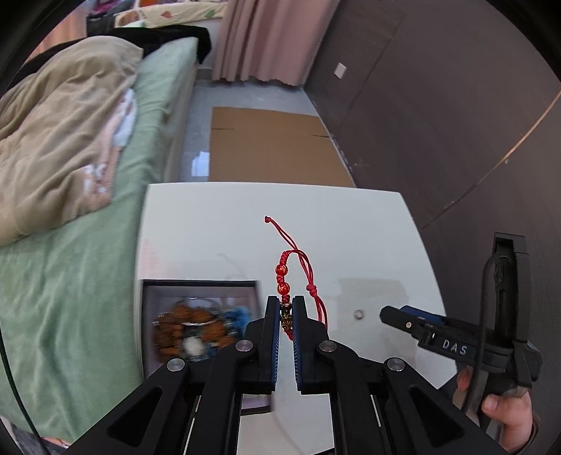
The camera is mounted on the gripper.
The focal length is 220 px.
(1) closest to cam between the point at <149, 245> and the box at <200, 319>?
A. the box at <200, 319> B. the point at <149, 245>
Solution: A.
(2) What depth does the camera see the point at <293, 92> at?
A. 88.5 centimeters B. 146.7 centimeters C. 403.4 centimeters D. 243.3 centimeters
Solution: B.
(3) Depth to the point at <227, 191>, please.
A. 13.8 centimeters B. 29.5 centimeters C. 63.0 centimeters
Solution: B.
(4) Measure how far the box at <200, 319> and the point at <149, 245> are from each other.
A. 7.9 centimeters B. 11.6 centimeters C. 17.0 centimeters
Solution: B.
(5) Which is at less depth: the point at <310, 83> or the point at <350, 255>?
A. the point at <310, 83> B. the point at <350, 255>
Solution: B.
(6) So how far is the point at <227, 191> from the point at <129, 137>?
A. 2.6 centimeters B. 5.4 centimeters C. 11.2 centimeters D. 23.5 centimeters
Solution: D.
(7) Distance of the point at <310, 83> relative to the point at <350, 255>?
A. 250.5 centimeters B. 157.8 centimeters
Solution: B.
(8) Find the distance between the point at <244, 218> and the camera.
A. 6.5 centimeters B. 10.6 centimeters C. 28.0 centimeters D. 17.2 centimeters
Solution: C.
